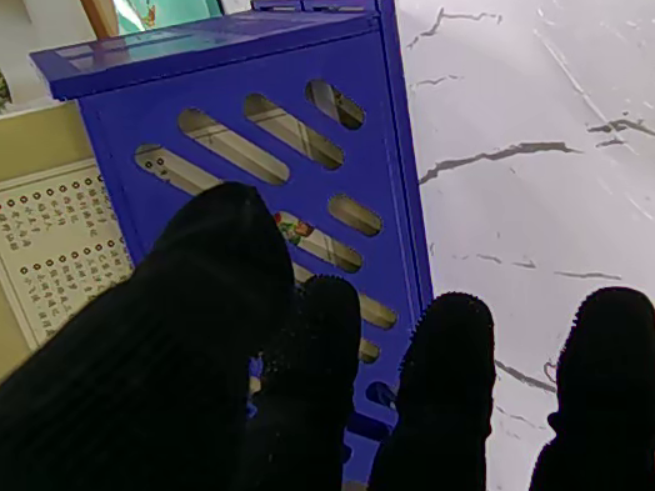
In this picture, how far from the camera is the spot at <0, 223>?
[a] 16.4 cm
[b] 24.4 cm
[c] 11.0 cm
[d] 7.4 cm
[b]
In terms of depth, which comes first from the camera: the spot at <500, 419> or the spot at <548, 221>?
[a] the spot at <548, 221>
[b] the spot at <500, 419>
[a]
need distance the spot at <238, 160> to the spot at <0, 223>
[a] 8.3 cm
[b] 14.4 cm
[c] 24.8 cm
[a]
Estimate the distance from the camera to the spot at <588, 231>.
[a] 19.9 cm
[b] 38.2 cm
[a]
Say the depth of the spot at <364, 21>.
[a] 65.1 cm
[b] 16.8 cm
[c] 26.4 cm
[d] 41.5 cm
[c]
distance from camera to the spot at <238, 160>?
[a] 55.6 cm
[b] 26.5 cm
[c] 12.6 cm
[b]
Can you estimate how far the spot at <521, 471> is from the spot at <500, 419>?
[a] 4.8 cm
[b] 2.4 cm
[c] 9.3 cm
[b]
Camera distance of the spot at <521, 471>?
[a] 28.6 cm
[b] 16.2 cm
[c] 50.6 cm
[a]
